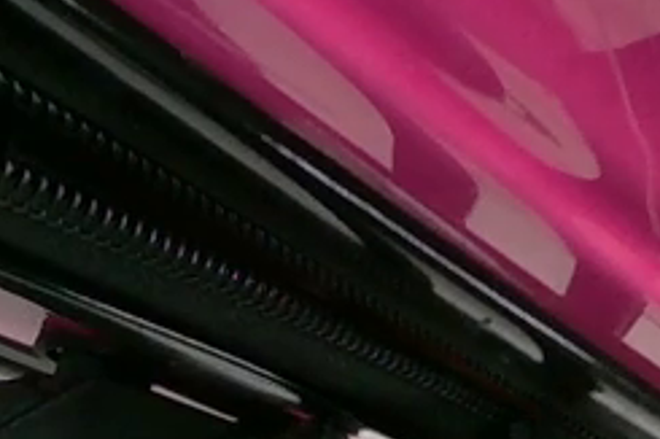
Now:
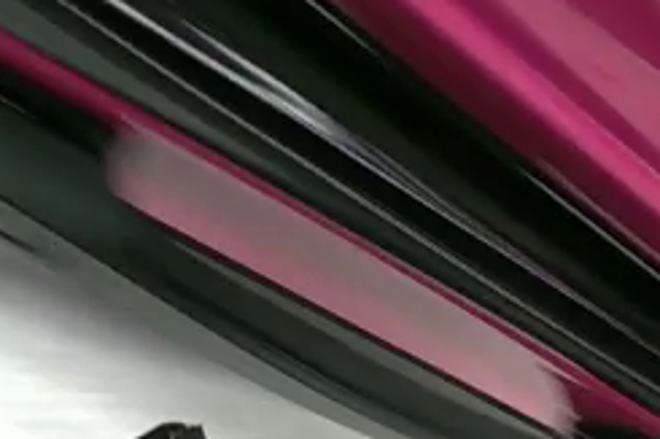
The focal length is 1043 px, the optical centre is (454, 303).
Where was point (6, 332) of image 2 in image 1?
out of view
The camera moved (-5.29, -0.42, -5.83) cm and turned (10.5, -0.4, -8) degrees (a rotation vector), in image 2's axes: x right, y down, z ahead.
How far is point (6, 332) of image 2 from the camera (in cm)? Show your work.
Same point in image 1: out of view, so can't triangulate
Estimated depth ≈ 21.7 cm
